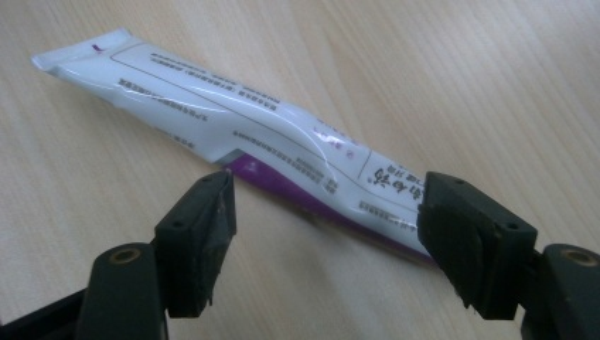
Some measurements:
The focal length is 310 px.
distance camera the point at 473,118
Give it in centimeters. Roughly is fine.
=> 17 cm
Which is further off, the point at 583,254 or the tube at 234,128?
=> The tube at 234,128
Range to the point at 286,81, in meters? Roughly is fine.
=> 0.15 m
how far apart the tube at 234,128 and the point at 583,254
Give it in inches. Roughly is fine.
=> 4 in
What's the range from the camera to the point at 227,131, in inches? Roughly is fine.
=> 5 in
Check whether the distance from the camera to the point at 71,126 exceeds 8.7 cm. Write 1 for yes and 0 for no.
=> 1
